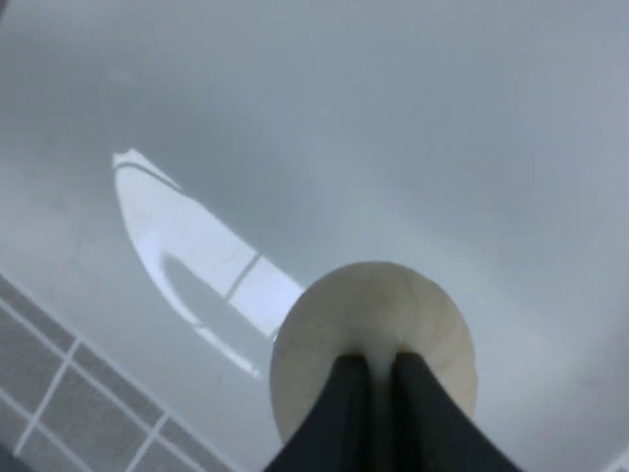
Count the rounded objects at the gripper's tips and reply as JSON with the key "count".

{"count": 1}

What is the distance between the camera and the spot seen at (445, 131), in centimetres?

about 19.4cm

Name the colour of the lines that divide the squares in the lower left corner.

The lines are white.

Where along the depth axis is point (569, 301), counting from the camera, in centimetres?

about 19.1cm

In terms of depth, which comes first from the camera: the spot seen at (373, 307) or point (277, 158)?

the spot seen at (373, 307)

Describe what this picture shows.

A blurry, rounded beige object sits at the tips of a dark gripper, above a smooth, pale, shiny surface with a bright reflection, and a grey grid pattern shows in the lower left corner.

